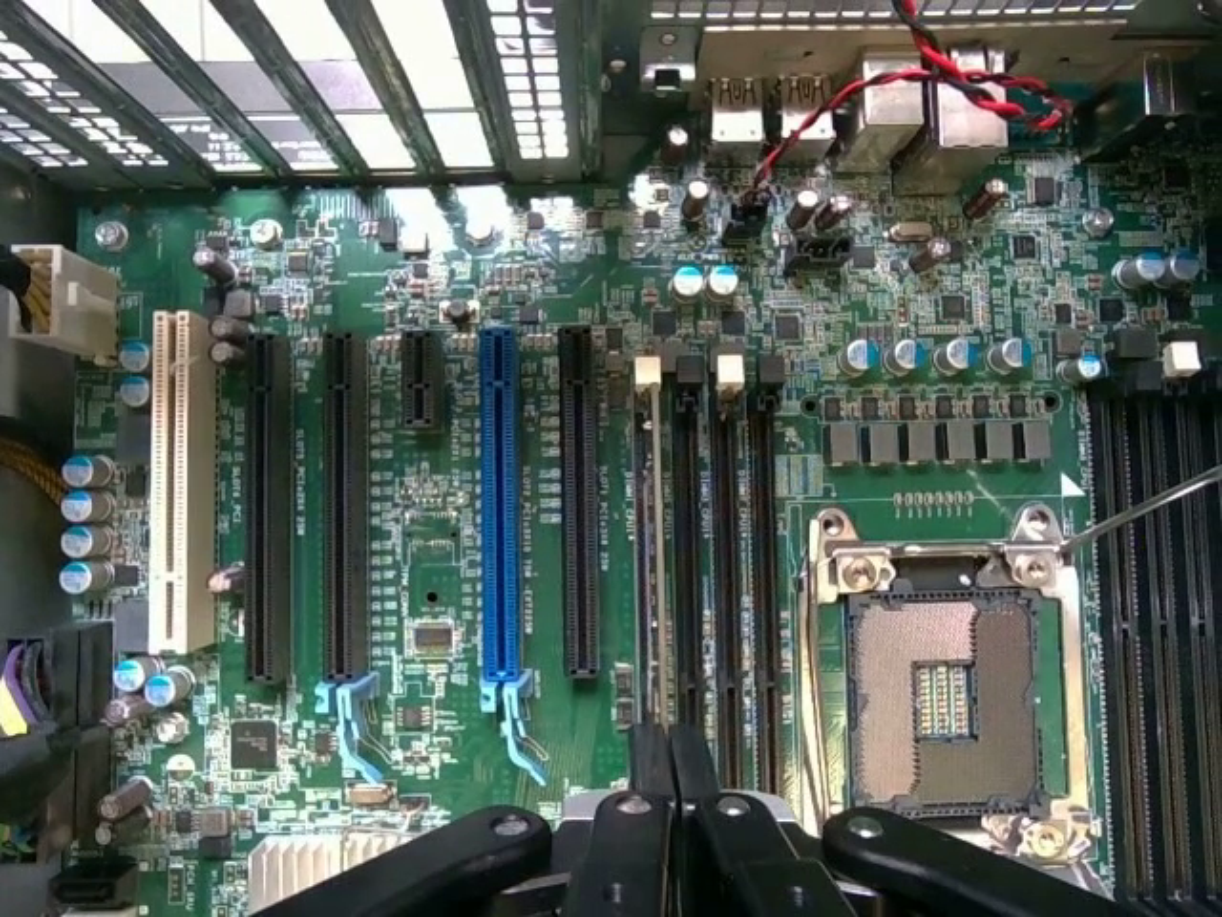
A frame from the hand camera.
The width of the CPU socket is 5.0 cm.
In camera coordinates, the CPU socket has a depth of 19.9 cm.
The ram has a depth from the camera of 20.1 cm.
